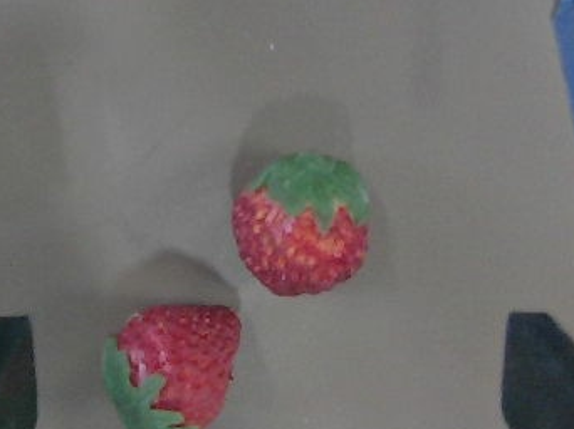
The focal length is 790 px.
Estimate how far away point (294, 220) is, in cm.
17.1
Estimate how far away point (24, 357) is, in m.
0.138
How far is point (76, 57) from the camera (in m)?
0.177
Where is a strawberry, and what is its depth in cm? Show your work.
Pixel: (166, 367)
Edges: (103, 374), (230, 374)
Size in pixels = 230 - 103 = 127 px
Physical size ≈ 3.0 cm
Distance from the camera = focal length * physical size / size in pixels = 790 * 3.0 / 127 = 18.7 cm
